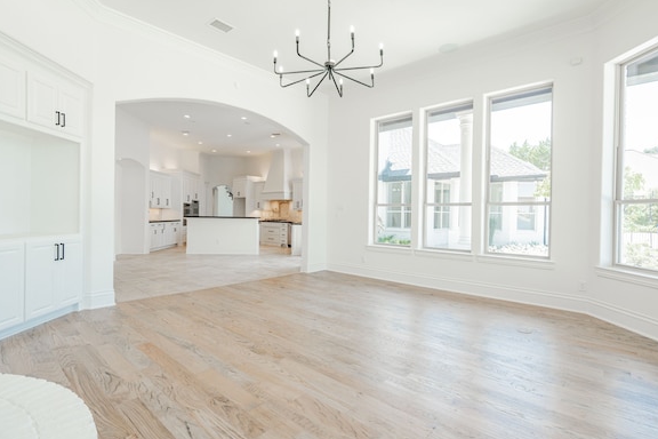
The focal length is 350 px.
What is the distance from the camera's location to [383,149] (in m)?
6.28

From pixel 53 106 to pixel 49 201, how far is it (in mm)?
1075

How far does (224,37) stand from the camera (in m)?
4.60

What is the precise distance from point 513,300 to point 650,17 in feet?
11.2

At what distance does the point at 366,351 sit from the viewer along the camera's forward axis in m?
2.90

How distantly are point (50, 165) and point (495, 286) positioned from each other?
5.70 meters

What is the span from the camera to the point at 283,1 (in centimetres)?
379

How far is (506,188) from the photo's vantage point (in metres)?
4.75

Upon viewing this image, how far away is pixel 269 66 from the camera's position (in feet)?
18.0

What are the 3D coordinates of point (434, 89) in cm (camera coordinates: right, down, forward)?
(168, -206, 539)

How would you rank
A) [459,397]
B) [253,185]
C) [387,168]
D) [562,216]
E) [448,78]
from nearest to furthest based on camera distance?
1. [459,397]
2. [562,216]
3. [448,78]
4. [387,168]
5. [253,185]

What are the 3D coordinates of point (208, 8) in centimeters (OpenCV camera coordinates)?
(-137, -241, 396)

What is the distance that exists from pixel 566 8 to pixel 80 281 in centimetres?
626

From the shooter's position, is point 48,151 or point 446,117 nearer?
point 48,151

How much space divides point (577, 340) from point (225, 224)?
8.22 metres

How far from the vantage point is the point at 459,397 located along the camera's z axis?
85.5 inches

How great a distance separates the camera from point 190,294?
4.86 metres

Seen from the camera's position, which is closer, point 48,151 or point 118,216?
point 48,151

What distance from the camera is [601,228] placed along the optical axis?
3.79 meters

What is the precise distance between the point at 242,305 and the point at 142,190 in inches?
243

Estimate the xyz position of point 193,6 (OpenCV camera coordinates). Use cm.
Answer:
(-152, -241, 392)

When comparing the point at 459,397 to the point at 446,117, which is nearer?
the point at 459,397

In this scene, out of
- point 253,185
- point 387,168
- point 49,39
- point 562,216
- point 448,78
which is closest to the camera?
point 49,39
